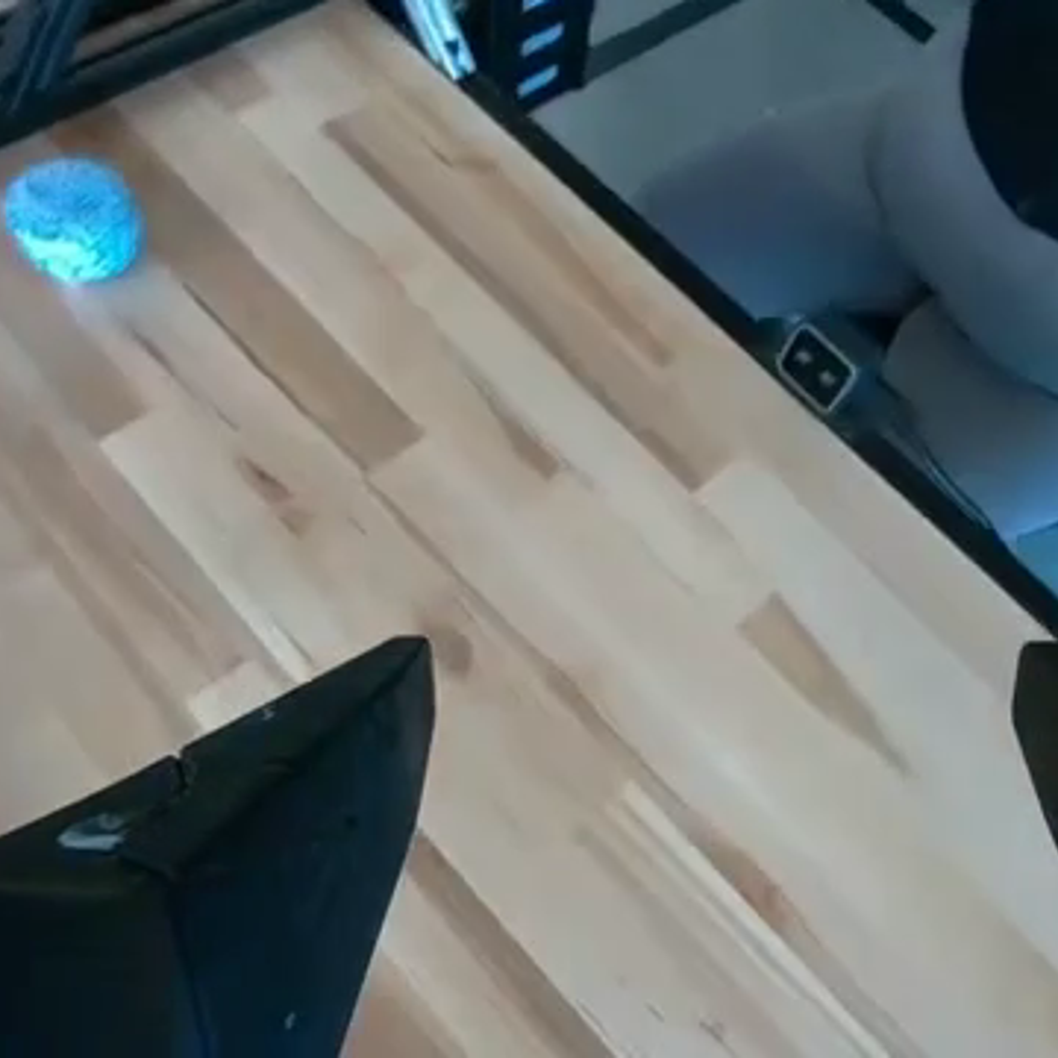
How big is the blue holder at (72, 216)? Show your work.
Actual span ≈ 6.7 cm
Opposite edges: (45, 162), (104, 280)
Span in the image = √((104 − 45)² + (280 − 162)²) = 132 px
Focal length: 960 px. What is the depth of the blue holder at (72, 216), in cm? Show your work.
Depth = focal length × actual span / span in the image = 960 × 6.7 / 132 = 48.7 cm
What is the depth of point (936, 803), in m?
0.484
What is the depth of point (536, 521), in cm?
51.3
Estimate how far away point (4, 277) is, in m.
0.523
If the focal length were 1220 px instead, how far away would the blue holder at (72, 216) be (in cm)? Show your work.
Depth = focal length × actual span / span in the image = 1220 × 6.7 / 132 = 61.9 cm
